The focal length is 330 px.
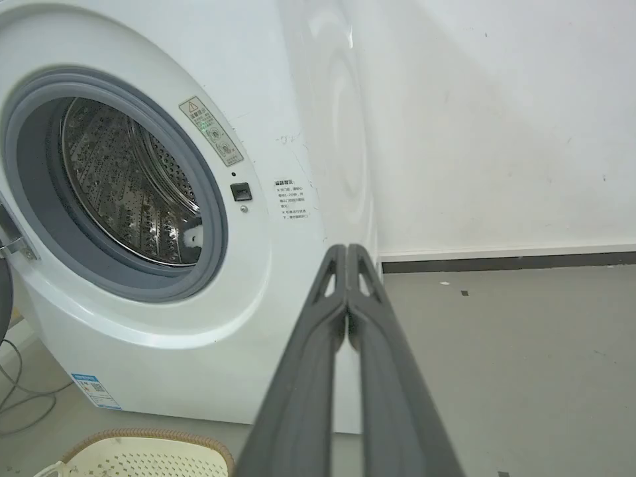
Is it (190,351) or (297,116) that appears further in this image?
(190,351)

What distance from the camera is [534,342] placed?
681 mm

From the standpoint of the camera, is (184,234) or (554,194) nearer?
(184,234)

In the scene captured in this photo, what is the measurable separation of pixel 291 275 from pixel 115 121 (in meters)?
0.439

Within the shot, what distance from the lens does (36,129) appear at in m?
0.470

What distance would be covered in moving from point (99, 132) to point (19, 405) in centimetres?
77.7

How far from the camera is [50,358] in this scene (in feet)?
3.242

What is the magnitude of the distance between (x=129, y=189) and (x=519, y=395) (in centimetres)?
84.6

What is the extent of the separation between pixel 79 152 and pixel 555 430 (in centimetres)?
94.2

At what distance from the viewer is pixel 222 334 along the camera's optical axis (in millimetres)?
516

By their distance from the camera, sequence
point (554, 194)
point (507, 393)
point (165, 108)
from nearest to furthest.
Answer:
point (165, 108) → point (507, 393) → point (554, 194)

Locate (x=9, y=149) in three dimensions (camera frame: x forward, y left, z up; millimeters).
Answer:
(456, 424, 122)

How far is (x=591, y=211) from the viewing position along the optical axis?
0.772 metres

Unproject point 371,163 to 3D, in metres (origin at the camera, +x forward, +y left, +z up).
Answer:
(0.851, -0.140, 0.197)

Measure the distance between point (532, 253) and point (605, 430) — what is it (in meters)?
0.468

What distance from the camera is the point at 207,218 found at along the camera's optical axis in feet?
1.403

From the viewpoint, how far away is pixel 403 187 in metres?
0.863

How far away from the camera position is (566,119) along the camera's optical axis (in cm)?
69.5

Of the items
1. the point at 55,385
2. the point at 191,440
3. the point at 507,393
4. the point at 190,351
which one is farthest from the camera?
the point at 55,385

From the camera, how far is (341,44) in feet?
1.805

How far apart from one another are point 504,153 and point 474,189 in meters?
0.112

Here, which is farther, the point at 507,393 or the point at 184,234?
the point at 184,234

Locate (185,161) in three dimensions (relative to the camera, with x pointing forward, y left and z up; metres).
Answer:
(0.394, 0.156, 0.091)
